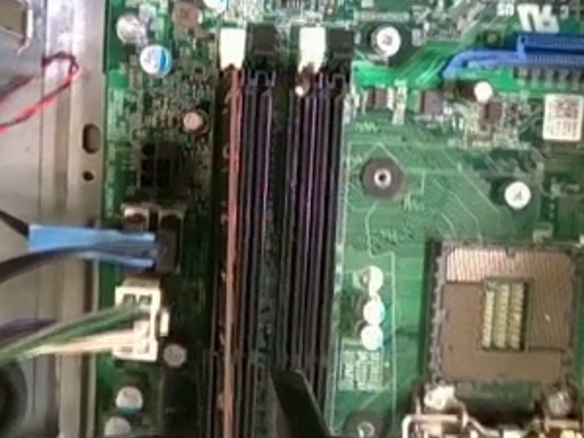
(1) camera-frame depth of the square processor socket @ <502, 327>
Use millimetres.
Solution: About 238 millimeters
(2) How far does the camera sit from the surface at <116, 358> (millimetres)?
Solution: About 222 millimeters
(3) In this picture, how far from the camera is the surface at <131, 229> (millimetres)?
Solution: About 211 millimeters
